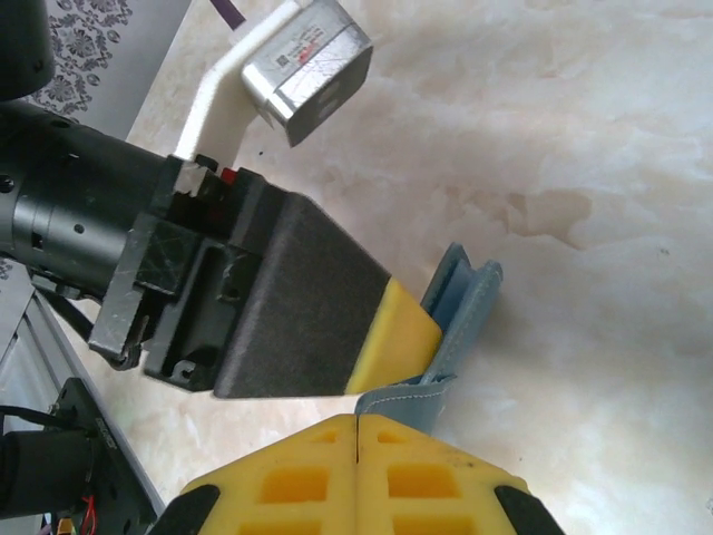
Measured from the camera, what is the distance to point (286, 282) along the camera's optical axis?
116mm

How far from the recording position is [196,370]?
4.76 inches

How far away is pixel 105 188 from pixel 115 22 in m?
0.522

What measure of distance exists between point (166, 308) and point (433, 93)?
21.3 centimetres

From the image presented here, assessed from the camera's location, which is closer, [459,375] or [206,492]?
[206,492]

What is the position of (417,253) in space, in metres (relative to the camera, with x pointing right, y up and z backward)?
(0.034, 0.010, -0.244)

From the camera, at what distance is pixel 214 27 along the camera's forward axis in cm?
47.5

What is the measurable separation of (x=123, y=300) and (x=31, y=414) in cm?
37.5

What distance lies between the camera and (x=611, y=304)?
0.180 meters

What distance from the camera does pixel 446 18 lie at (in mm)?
277

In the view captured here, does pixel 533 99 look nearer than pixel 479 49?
Yes

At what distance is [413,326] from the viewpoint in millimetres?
135

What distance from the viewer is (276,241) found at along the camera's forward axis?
11.6cm

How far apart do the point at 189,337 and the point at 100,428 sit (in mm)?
323

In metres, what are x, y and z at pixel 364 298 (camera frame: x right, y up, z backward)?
(0.002, -0.007, -0.121)

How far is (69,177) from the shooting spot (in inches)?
5.46

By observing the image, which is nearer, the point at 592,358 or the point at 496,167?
the point at 592,358
